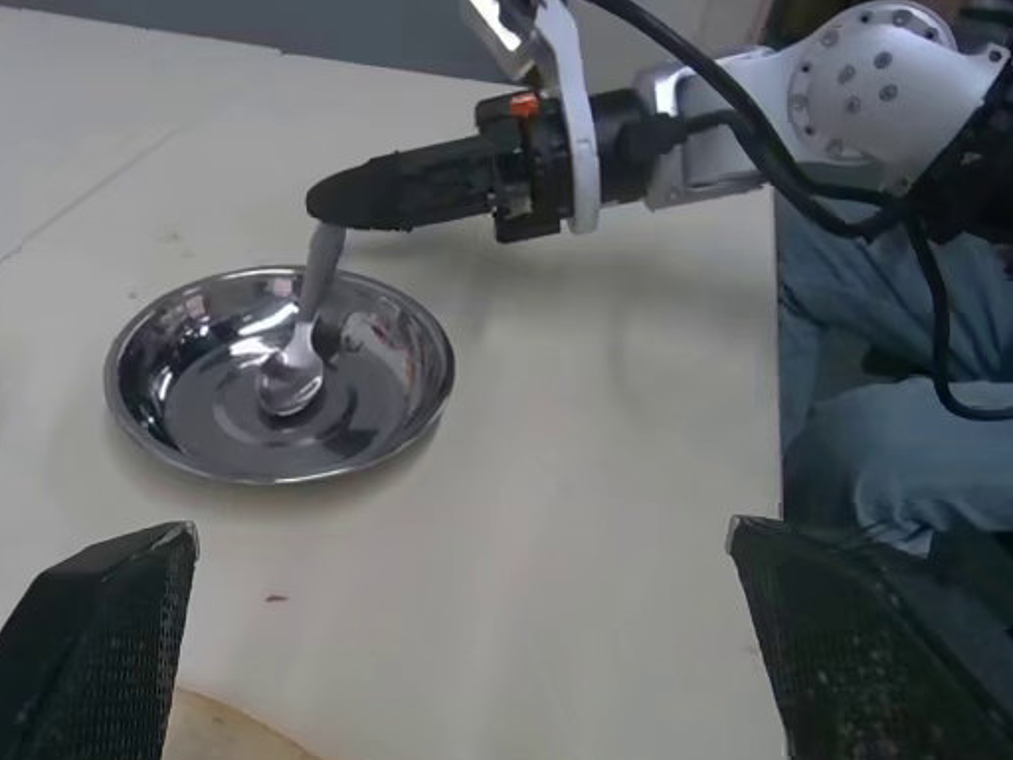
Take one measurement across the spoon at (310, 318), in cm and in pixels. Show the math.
Physical span ≈ 8.3 cm
Endpoints: (278, 417), (341, 227)
Span in the image = √((341 − 278)² + (417 − 227)²) = 200 px
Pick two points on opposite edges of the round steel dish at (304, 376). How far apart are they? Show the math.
Physical span ≈ 13.6 cm
Endpoints: (105, 376), (452, 376)
Span in the image = 452 − 105 = 347 px
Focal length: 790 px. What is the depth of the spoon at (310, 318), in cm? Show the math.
Distance = focal length × physical span ÷ span in the image = 790 × 8.3 ÷ 200 = 32.8 cm
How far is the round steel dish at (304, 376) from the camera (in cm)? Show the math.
Distance = focal length × physical span ÷ span in the image = 790 × 13.6 ÷ 347 = 31.0 cm
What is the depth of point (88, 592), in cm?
7.3
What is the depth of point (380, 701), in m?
0.236
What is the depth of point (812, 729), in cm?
8.2
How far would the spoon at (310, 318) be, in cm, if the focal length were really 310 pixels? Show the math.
Distance = focal length × physical span ÷ span in the image = 310 × 8.3 ÷ 200 = 12.9 cm
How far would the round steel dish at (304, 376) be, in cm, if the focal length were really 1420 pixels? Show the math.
Distance = focal length × physical span ÷ span in the image = 1420 × 13.6 ÷ 347 = 55.7 cm
